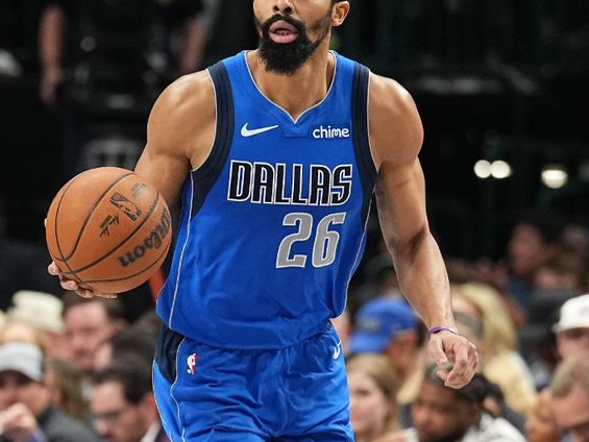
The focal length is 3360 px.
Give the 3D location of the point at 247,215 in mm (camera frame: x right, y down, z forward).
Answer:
(-139, -17, 9968)

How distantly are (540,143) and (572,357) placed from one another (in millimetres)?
11459

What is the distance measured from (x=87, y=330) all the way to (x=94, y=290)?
7895 mm

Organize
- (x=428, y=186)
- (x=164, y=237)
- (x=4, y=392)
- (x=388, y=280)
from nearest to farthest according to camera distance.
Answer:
(x=164, y=237), (x=4, y=392), (x=388, y=280), (x=428, y=186)

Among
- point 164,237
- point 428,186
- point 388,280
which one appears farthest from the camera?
point 428,186

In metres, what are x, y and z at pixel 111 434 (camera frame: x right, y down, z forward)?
(-0.79, 0.92, 14.45)

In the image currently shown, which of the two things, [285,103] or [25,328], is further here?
[25,328]

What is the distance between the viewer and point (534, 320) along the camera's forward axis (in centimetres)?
1858

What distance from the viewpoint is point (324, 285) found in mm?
10174

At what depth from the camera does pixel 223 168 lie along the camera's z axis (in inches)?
391

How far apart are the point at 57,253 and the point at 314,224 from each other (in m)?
0.78

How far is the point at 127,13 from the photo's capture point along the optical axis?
2241 centimetres

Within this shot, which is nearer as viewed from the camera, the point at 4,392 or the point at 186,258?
the point at 186,258

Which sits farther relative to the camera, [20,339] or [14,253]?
[14,253]

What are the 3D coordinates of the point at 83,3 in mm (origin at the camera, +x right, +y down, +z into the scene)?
(-1449, -1496, 23107)

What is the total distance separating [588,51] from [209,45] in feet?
8.90

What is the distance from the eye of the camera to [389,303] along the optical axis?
17.1 metres

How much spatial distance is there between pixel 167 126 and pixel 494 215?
14180 millimetres

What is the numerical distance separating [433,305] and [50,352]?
25.2 feet

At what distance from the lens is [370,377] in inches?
579

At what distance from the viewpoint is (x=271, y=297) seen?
32.7 feet

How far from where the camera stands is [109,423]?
14.4 m

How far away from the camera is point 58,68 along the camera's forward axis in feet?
75.9
